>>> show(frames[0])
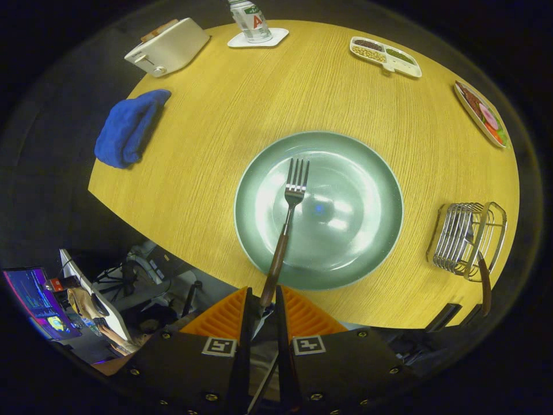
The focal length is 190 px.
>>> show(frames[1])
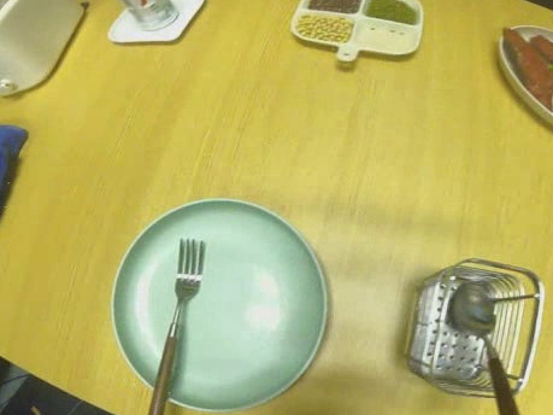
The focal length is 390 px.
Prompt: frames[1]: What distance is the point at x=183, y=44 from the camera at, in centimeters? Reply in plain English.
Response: The point at x=183, y=44 has a depth from the camera of 51.4 cm.

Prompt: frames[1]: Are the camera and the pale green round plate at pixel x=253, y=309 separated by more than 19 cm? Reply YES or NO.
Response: YES.

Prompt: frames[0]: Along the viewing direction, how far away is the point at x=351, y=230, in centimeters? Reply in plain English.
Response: The estimated depth of the point at x=351, y=230 from the camera is 22.6 cm.

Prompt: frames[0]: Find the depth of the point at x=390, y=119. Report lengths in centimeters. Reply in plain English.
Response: The camera's distance to the point at x=390, y=119 comes out to 22.4 cm.

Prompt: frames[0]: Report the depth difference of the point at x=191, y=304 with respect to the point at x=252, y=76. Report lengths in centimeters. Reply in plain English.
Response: Relative to the camera, the point at x=191, y=304 is deeper than the point at x=252, y=76 by 80.6 cm.

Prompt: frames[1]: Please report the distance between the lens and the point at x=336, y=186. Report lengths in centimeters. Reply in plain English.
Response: The distance from the camera to the point at x=336, y=186 is 39.2 cm.

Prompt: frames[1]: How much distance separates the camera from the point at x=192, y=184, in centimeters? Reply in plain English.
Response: In camera coordinates, the point at x=192, y=184 has a depth of 42.1 cm.

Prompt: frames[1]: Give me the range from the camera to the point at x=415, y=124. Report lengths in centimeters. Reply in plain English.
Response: The camera sees the point at x=415, y=124 at a depth of 40.7 cm.

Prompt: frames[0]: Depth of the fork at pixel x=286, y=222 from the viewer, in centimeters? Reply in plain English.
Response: From the lens, the fork at pixel x=286, y=222 is about 23.8 cm away.

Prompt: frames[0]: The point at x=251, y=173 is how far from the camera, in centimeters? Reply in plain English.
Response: The scene depth at the point at x=251, y=173 is 23.3 cm.

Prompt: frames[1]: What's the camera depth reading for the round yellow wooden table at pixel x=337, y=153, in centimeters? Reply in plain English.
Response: The round yellow wooden table at pixel x=337, y=153 has a depth from the camera of 40.6 cm.

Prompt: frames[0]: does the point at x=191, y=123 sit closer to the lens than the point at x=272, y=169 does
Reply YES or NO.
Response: NO.

